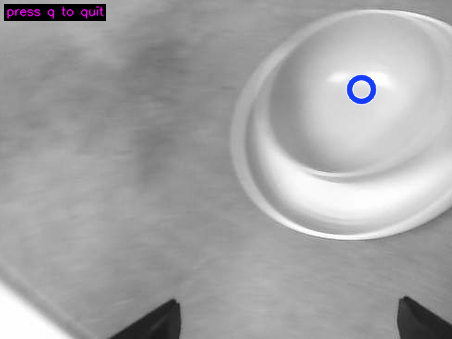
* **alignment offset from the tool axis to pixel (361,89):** right 63 millimeters, then up 41 millimeters
